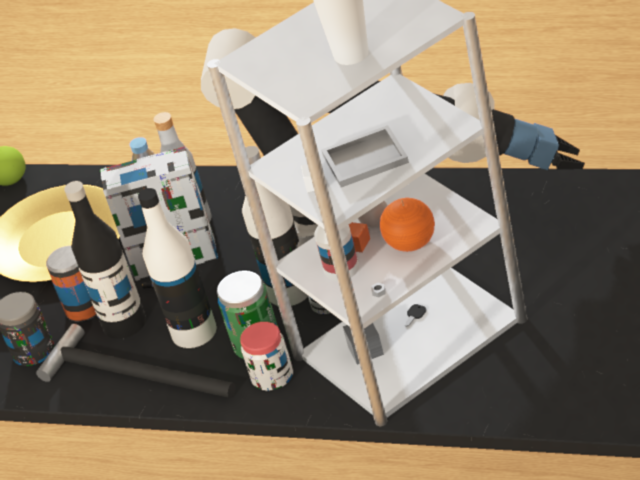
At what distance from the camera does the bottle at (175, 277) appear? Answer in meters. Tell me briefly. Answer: About 2.87 m.
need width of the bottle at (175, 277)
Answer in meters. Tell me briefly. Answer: 0.07 m, roughly.
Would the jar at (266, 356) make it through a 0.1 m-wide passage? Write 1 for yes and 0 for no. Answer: 1
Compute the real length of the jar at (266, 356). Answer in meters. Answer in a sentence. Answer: I make the jar at (266, 356) about 0.11 m.
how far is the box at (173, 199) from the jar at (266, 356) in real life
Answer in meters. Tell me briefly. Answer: Just about 0.37 m.
